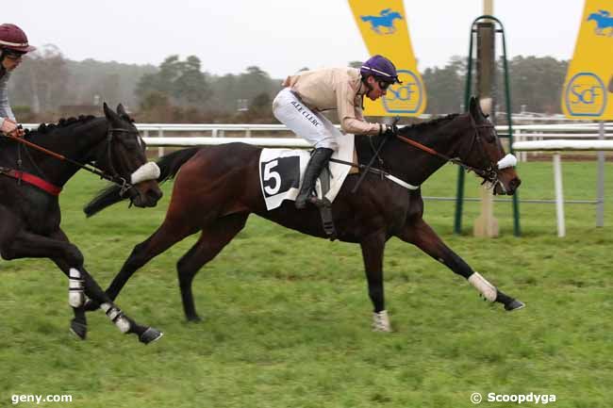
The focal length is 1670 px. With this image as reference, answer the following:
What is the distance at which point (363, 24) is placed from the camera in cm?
1769

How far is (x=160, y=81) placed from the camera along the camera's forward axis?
5662cm

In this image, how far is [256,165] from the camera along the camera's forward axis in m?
11.8

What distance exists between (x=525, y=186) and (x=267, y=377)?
17.2 metres

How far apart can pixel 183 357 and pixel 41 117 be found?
34.2 m

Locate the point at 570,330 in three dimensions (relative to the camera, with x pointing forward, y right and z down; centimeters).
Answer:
(1080, 170, 81)

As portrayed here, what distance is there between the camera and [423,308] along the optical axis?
40.2ft

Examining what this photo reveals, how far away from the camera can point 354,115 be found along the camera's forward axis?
11.2 meters

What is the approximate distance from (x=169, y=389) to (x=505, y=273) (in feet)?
19.7

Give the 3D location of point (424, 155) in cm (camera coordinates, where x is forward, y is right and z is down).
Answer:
(1177, 83, -34)

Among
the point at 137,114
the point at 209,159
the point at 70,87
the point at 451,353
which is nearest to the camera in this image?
the point at 451,353

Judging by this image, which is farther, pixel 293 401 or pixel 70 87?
pixel 70 87

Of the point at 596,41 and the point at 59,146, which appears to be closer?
the point at 59,146

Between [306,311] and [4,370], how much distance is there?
3318mm

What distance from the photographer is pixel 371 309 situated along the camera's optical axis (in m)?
12.3

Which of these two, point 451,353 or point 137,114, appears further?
point 137,114

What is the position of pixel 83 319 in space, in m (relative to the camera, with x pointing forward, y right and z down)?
(10.95, -1.46, 0.76)

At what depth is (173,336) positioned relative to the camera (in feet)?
35.8

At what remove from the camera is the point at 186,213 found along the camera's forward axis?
1166 cm

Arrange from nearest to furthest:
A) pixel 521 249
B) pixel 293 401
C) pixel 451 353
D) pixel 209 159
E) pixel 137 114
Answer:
1. pixel 293 401
2. pixel 451 353
3. pixel 209 159
4. pixel 521 249
5. pixel 137 114

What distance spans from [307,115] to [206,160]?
2.60ft

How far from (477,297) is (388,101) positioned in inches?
225

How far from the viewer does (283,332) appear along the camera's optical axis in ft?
36.3
